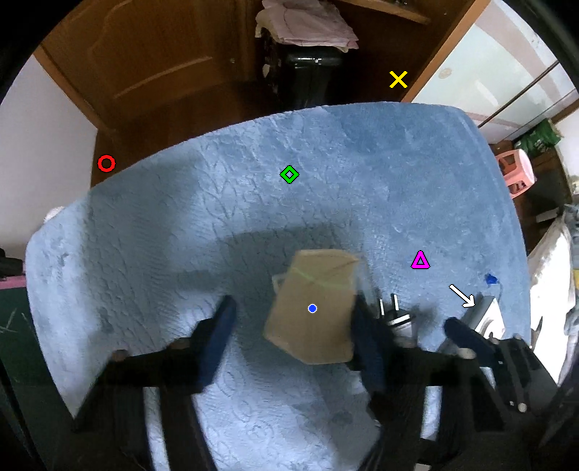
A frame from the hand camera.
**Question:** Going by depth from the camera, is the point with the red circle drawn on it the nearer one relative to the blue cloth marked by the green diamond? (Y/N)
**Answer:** N

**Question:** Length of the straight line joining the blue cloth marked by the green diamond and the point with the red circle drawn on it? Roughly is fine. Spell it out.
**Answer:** Forty-seven inches

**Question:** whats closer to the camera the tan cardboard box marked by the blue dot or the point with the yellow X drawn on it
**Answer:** The tan cardboard box marked by the blue dot

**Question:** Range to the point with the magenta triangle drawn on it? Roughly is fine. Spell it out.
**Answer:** Six inches

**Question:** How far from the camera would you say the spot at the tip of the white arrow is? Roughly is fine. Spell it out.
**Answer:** Seven inches

